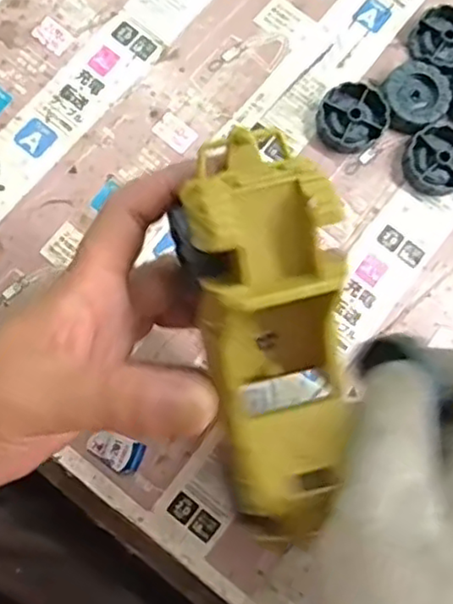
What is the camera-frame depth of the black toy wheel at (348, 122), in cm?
37.7
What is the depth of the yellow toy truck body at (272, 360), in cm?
26.4
